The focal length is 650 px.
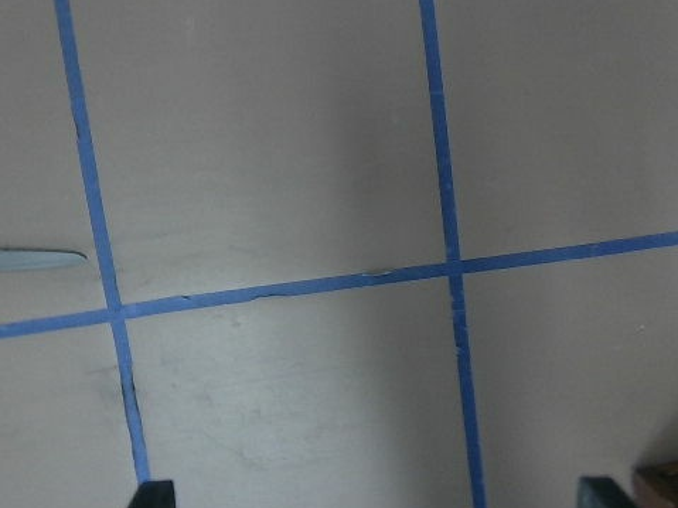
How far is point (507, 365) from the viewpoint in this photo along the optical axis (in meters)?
0.479

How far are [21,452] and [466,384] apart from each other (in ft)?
1.073

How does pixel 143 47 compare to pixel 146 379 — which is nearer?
pixel 143 47

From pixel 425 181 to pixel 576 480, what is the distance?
251mm

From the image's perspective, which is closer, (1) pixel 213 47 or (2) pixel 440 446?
(1) pixel 213 47

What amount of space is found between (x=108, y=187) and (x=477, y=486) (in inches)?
13.55

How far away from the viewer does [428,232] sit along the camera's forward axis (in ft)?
1.522

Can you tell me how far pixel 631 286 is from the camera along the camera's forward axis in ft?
1.560

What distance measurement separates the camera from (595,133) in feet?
1.510

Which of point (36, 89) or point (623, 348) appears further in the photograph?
point (623, 348)

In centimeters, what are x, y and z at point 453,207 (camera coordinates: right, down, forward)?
(8.0, -3.3, 46.2)

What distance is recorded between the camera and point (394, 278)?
467 millimetres

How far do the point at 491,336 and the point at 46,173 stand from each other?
1.095ft

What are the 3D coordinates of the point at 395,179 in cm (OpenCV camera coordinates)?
(3.9, -5.2, 45.8)

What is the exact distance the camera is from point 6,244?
451 mm

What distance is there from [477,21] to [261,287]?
0.236 m

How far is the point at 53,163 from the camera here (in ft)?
1.461

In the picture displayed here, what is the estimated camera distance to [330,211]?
45.9 centimetres

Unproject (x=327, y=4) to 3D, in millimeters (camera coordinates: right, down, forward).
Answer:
(-8, -168, 441)

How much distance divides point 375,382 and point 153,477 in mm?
177

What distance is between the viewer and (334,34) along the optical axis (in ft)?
1.456
